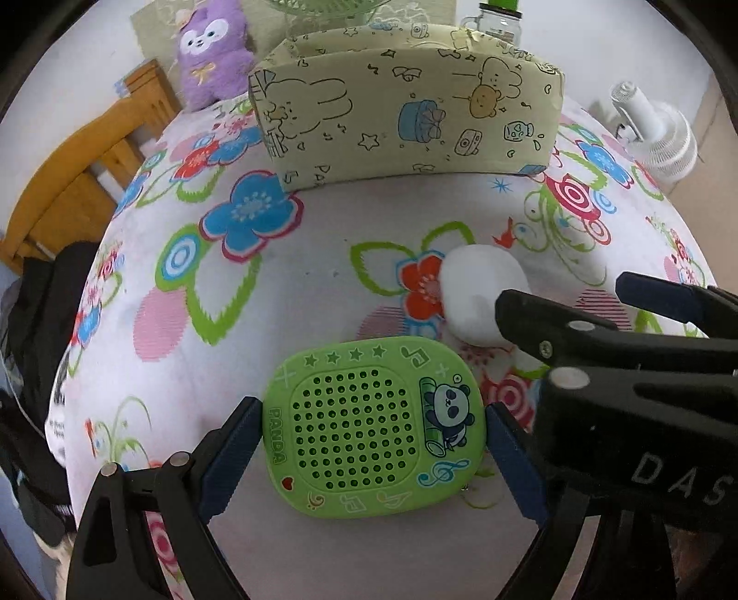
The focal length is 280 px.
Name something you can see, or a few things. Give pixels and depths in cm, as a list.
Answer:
- pale yellow cartoon-print open box [406,110]: 13.0 cm

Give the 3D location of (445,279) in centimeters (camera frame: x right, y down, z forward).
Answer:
(3.5, -2.0, 13.1)

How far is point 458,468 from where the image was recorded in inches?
3.77

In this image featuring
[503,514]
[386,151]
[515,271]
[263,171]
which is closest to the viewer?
[503,514]

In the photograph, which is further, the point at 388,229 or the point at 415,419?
the point at 388,229

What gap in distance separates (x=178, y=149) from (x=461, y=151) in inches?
13.55

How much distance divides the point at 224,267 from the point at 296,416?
11.3 cm

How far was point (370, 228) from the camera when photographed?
16.7cm

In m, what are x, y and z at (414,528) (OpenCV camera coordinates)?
(0.019, 0.093, 0.102)

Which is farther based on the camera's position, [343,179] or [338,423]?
[343,179]

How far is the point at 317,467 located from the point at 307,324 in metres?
0.073

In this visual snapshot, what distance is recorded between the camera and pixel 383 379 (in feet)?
0.366

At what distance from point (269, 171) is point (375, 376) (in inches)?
7.59

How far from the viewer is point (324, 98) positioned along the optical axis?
0.118m

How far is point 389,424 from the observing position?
0.104 meters

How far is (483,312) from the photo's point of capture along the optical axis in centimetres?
12.4

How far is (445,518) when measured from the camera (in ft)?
0.338

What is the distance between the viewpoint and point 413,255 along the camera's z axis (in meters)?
0.157
